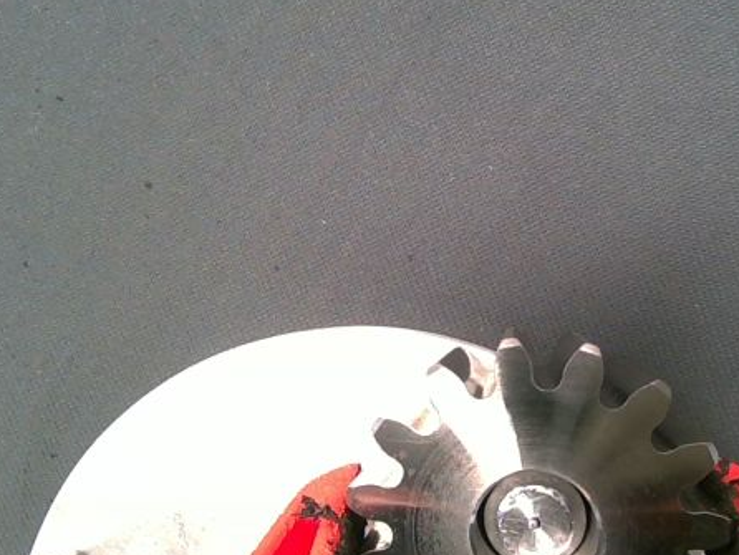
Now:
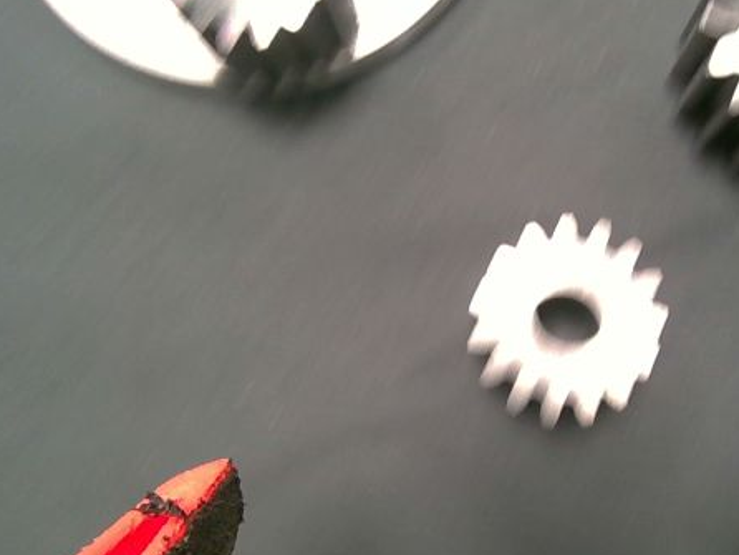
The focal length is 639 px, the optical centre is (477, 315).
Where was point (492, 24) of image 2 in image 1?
out of view
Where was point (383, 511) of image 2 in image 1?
out of view
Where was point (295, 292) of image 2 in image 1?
out of view
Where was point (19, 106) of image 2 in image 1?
out of view
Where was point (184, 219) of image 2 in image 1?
out of view
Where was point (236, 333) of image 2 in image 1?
out of view
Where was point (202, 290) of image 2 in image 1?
out of view
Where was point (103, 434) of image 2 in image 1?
out of view
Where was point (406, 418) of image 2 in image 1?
out of view
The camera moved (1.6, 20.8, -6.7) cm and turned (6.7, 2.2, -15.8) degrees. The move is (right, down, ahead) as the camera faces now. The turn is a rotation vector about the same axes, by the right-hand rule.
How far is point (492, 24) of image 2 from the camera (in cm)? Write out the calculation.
Match in image 1: out of view, so can't triangulate
Estimated depth ≈ 16.8 cm
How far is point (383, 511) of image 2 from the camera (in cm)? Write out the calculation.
Match in image 1: out of view, so can't triangulate
Estimated depth ≈ 15.9 cm
